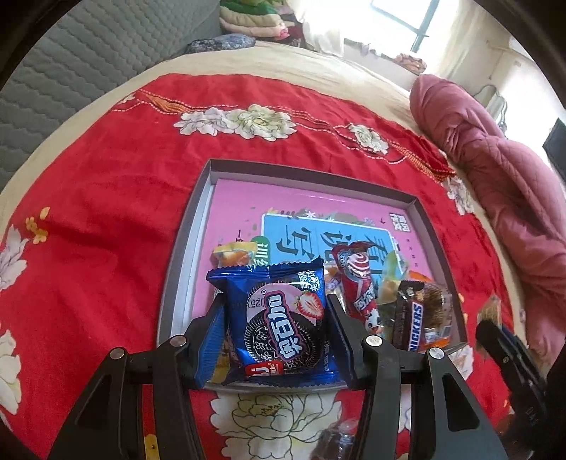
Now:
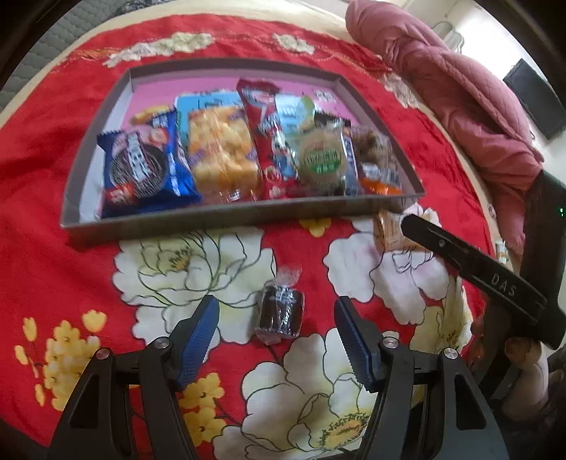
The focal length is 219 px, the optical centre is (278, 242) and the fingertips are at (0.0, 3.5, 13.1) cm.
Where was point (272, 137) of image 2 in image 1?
[366, 316]
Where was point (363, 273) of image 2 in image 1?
[403, 413]
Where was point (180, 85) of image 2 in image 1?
[264, 193]
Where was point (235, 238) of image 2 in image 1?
[317, 396]
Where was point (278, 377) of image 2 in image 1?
out of view
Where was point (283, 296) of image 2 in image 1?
[344, 440]
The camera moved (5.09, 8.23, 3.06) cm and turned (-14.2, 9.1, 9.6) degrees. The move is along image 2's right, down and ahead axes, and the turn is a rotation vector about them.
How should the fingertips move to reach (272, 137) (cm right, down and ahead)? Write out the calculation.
In image 1: (366, 316)
Lens distortion: too large to triangulate
Depth ~ 14.2 cm
Right of the camera ~ -0.4 cm
Down from the camera ~ -7.4 cm
Offset = (right, down, depth) - fingertips = (-0.4, -7.4, 14.2) - (0.0, 3.5, 13.1) = (-0.4, -10.9, 1.1) cm
Is that point where the fingertips would close? no
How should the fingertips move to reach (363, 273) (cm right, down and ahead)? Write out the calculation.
In image 1: (403, 413)
Lens distortion: too large to triangulate
Depth ~ 16.3 cm
Right of the camera ~ 6.7 cm
Down from the camera ~ 2.4 cm
Offset = (right, down, depth) - fingertips = (6.7, 2.4, 16.3) - (0.0, 3.5, 13.1) = (6.7, -1.1, 3.2) cm
Is that point where the fingertips would close? no
